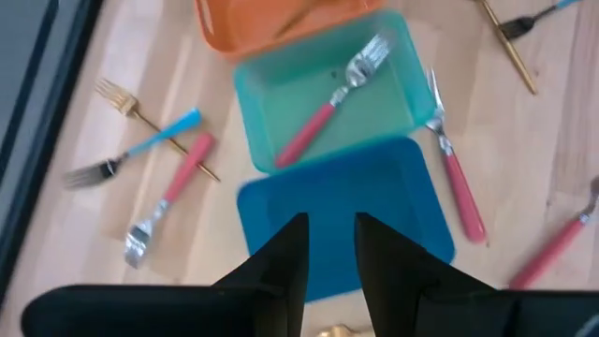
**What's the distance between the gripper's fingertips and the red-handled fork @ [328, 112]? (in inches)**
10.3 in.

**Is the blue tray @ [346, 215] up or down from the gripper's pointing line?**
Down.

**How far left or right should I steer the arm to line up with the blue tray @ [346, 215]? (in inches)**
Right: 1.6 in.

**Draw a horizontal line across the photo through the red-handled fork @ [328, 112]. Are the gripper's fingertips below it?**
Yes.

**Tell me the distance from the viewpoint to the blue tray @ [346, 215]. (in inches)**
13.7 in.

